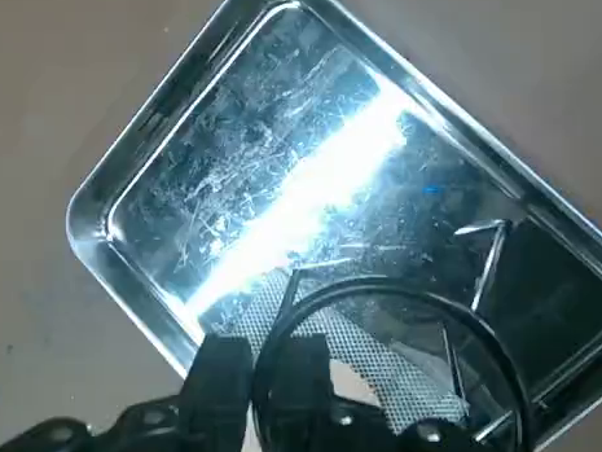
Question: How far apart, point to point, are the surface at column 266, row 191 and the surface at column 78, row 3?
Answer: roughly 0.170m

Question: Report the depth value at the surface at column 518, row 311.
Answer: The depth is 0.249m.

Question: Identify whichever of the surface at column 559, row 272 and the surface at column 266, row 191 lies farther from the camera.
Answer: The surface at column 266, row 191, by depth.

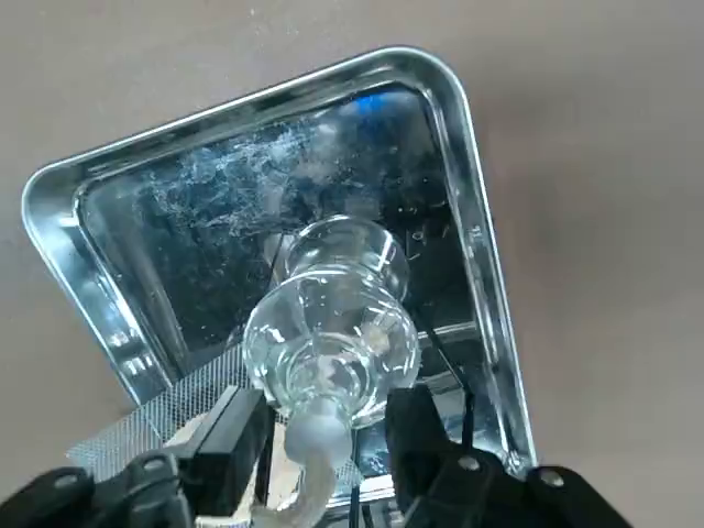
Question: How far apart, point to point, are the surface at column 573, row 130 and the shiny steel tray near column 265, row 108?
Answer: roughly 0.135m

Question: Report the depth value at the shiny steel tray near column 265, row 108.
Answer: The depth is 0.182m.

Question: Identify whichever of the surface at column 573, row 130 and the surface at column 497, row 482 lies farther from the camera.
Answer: The surface at column 573, row 130, by depth.

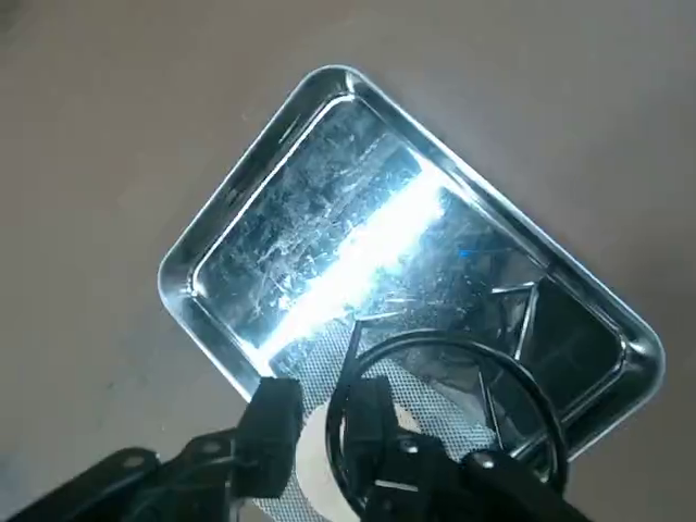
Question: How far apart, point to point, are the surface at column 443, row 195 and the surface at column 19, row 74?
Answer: roughly 0.366m

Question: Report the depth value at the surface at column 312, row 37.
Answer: The depth is 0.276m.

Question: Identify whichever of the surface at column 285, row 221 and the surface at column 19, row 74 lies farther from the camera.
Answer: The surface at column 19, row 74, by depth.

